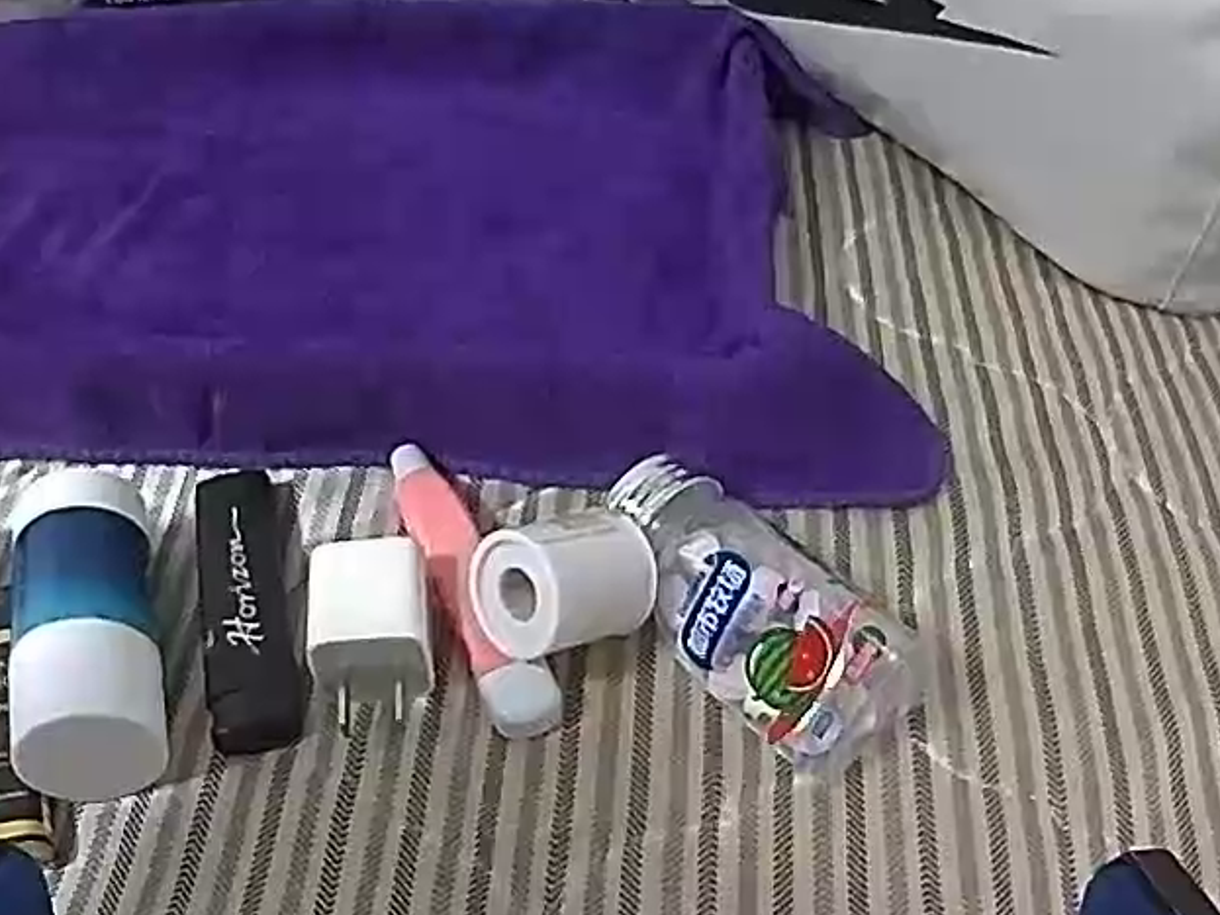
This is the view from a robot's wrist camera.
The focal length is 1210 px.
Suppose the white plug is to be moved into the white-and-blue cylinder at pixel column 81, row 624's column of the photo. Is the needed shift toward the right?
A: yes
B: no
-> B
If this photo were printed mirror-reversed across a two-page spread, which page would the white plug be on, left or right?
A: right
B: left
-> A
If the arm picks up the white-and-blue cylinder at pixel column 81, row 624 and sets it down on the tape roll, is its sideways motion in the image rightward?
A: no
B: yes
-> B
